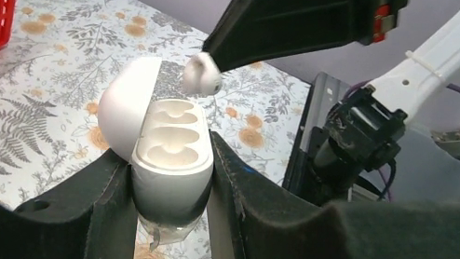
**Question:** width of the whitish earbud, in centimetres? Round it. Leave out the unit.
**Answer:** 2

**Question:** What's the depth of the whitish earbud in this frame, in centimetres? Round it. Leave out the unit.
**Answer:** 19

